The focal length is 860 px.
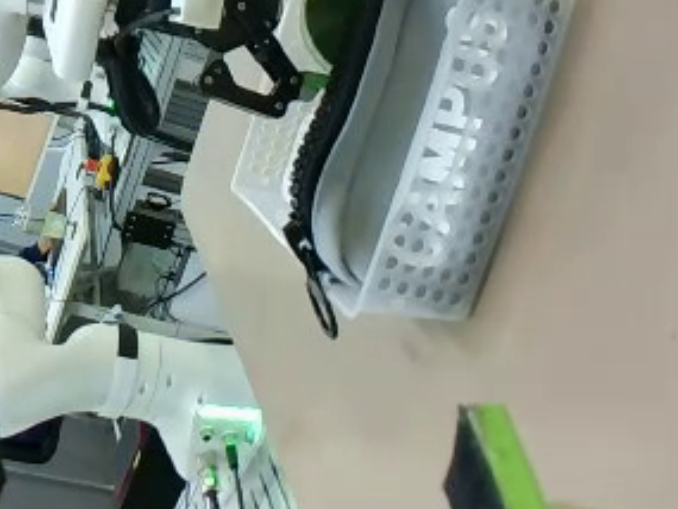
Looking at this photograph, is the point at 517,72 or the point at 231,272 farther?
the point at 231,272

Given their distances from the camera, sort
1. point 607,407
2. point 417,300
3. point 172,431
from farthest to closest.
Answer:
point 172,431 > point 417,300 > point 607,407

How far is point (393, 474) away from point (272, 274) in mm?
297

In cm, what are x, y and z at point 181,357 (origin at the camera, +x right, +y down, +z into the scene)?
(-18.3, 12.5, 100.9)

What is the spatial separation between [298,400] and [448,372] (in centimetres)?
19.9

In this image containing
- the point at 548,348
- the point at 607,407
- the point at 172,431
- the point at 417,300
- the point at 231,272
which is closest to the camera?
the point at 607,407

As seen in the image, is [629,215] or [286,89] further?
[286,89]

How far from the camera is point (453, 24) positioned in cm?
40.3

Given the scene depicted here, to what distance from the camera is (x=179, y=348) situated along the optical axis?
3.339 feet

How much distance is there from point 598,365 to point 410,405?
0.526 ft

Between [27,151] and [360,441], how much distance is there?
9.307ft

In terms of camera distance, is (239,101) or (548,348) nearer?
(548,348)

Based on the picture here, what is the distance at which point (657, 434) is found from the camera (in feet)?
1.103

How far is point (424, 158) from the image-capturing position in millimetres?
428

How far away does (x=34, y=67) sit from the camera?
50.8 cm

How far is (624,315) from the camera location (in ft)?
1.215

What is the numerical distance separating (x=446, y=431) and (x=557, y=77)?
0.660 feet

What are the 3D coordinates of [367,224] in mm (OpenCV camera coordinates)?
(16, -16, 469)

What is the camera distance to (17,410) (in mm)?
894

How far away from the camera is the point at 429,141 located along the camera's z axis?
0.425 m

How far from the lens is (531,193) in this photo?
17.83 inches

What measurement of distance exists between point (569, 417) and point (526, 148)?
0.146m

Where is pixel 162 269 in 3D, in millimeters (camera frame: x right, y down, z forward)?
(-508, 48, 2470)
